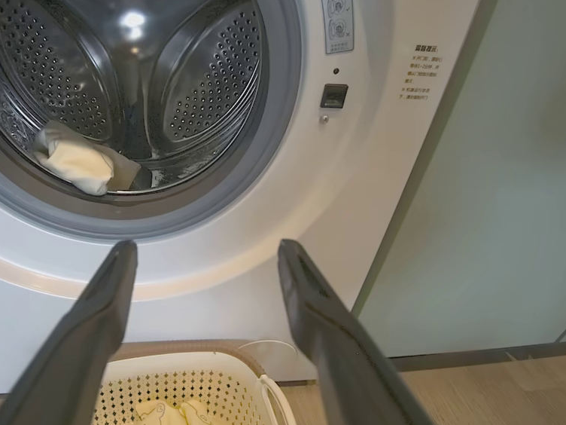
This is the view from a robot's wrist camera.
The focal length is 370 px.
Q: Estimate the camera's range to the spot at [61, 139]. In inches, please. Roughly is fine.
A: It's roughly 16 in from the lens.
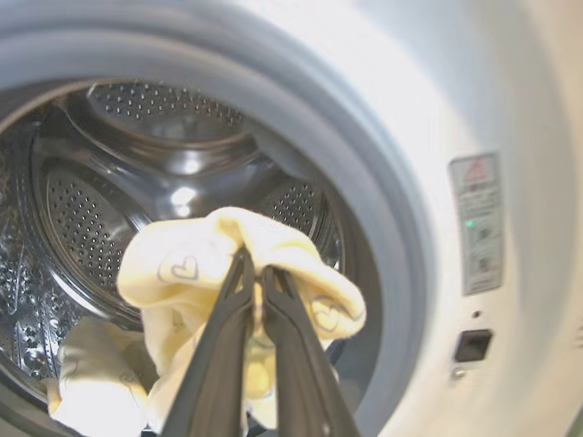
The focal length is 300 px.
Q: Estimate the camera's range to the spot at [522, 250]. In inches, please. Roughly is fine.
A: It's roughly 7 in from the lens.
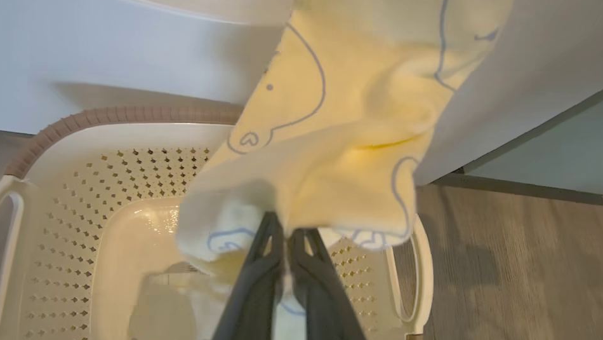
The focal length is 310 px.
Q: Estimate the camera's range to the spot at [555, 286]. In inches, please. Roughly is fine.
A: It's roughly 20 in from the lens.
